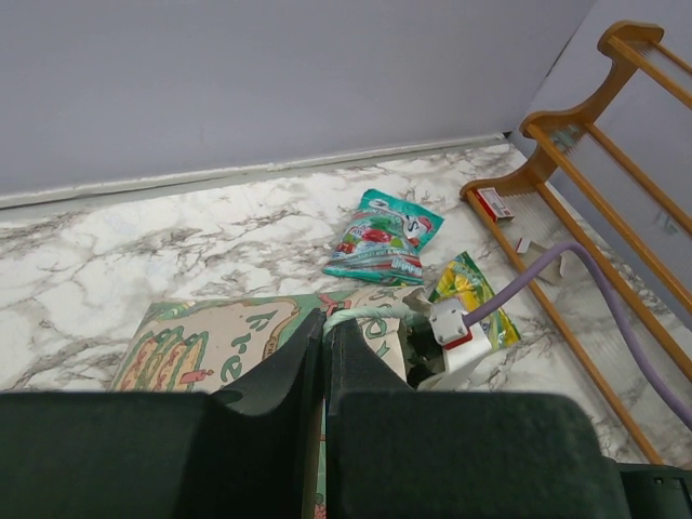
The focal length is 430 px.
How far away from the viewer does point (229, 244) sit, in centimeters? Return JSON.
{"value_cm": 55.7}
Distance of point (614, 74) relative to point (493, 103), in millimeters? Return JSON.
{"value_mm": 259}
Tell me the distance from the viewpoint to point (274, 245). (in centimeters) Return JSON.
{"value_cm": 57.4}
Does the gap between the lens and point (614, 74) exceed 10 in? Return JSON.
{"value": true}
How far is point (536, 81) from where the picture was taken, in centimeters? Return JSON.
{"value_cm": 83.2}
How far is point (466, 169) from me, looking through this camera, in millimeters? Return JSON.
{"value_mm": 794}
